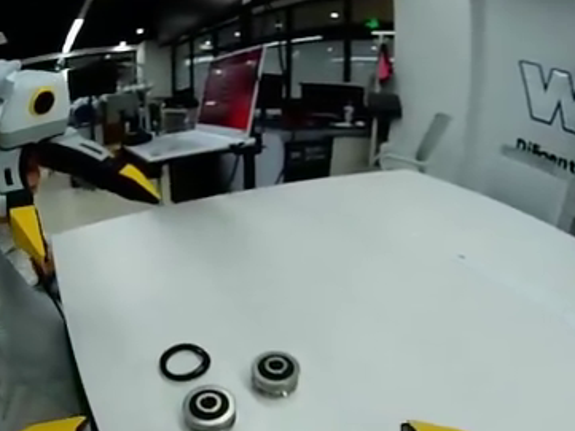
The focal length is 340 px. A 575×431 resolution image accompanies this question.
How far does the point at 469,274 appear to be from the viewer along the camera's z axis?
1.570 ft

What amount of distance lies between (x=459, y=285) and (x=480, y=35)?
6.873 ft

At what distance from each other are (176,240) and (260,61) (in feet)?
1.462

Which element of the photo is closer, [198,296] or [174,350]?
[174,350]

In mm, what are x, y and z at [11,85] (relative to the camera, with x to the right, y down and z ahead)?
(-221, -120, 196)

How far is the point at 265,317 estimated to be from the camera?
0.349 metres

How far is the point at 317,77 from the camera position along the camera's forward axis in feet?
11.587

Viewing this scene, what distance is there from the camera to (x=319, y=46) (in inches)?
135.03

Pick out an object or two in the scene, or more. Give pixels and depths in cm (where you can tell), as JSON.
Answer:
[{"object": "wheels", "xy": [207, 407], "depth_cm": 21.1}, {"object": "ring", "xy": [183, 363]}]

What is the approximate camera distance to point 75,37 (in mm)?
3452

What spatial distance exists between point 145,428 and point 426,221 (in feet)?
2.116

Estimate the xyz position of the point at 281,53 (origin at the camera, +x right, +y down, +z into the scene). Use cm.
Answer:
(-2.7, -194.7, 370.2)

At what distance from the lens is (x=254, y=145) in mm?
791

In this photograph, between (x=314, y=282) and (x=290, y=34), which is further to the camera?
(x=290, y=34)

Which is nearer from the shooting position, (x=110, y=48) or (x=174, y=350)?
(x=174, y=350)

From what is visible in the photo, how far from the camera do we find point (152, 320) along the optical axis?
0.325m

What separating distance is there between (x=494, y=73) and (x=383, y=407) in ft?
7.381

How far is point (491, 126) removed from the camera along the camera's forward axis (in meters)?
1.834
